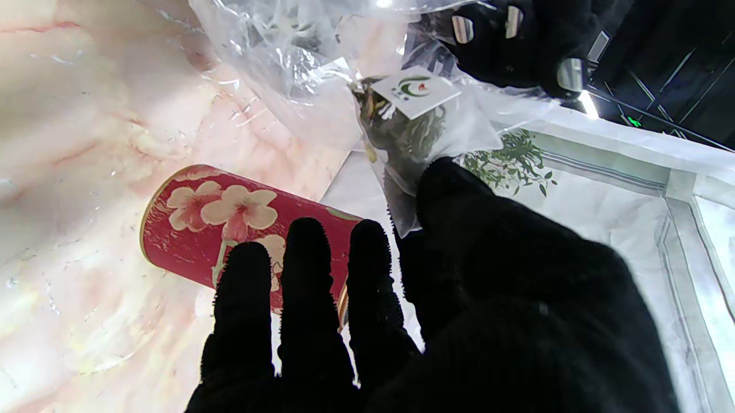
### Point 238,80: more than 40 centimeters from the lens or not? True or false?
False.

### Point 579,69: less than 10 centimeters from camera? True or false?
False.

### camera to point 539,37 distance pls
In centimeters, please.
Approximately 13.8 centimeters.

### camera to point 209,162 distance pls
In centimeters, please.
Approximately 30.3 centimeters.

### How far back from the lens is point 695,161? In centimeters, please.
Approximately 81.0 centimeters.

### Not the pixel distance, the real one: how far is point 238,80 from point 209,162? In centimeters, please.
Approximately 8.7 centimeters.

